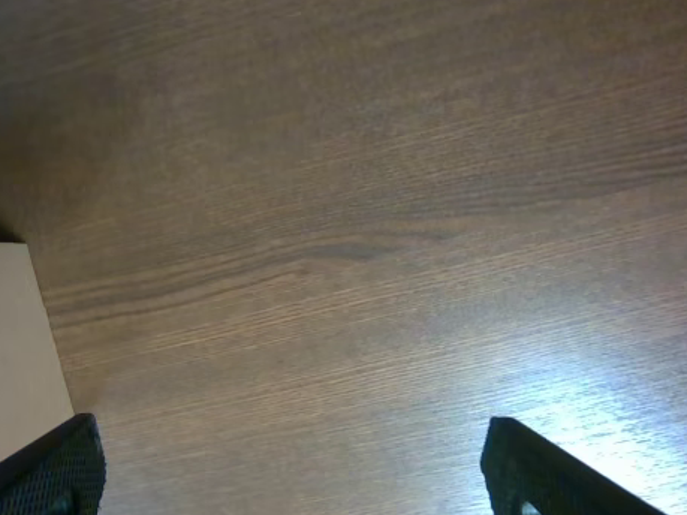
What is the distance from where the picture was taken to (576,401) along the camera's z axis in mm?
335

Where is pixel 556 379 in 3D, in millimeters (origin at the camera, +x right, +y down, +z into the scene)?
(139, 81, 334)

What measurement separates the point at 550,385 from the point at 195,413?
0.783ft

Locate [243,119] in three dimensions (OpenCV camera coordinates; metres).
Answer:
(-0.068, -0.093, 0.323)

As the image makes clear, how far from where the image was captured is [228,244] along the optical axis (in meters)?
0.324

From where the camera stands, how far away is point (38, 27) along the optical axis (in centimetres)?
31.7

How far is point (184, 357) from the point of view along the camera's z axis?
0.323 m

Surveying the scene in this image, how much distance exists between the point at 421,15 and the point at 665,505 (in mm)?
361

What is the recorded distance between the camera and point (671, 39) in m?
0.334

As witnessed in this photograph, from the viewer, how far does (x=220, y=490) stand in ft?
1.069

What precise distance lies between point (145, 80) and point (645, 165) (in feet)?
1.105

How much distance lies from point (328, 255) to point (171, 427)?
0.161 m

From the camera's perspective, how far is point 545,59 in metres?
0.331

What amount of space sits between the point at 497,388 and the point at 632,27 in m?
0.251

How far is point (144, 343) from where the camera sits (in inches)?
12.68

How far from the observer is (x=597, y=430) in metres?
0.336

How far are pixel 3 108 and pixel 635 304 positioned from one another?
449 millimetres

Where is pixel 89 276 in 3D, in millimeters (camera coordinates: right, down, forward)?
(-176, 13, 320)
